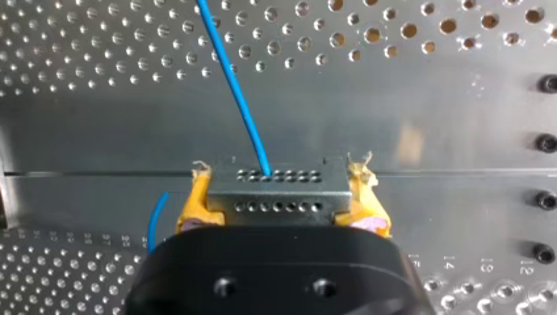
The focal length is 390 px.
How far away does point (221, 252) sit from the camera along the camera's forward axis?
81 millimetres

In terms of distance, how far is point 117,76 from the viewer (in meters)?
0.291

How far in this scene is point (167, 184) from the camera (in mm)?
293

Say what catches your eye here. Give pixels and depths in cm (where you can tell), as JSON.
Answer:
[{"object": "blue cable", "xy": [237, 92]}, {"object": "grey connector", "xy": [276, 190], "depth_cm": 11.7}]

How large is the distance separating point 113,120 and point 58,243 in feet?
0.427

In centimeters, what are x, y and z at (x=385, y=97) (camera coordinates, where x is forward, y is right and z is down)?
(22.9, 6.3, -3.7)

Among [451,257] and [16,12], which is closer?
[451,257]

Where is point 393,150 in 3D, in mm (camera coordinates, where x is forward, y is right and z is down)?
(233, 69, -7)

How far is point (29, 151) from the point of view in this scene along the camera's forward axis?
1.104ft

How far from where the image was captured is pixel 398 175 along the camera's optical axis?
23.4 cm

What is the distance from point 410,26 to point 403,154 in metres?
0.071

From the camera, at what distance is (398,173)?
234mm

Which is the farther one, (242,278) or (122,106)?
(122,106)

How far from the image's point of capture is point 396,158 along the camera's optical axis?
0.233 metres

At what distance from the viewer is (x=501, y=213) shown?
0.718ft

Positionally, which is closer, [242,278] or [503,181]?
[242,278]

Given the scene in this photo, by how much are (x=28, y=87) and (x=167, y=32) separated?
141 millimetres

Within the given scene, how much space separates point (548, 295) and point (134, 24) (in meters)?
0.310
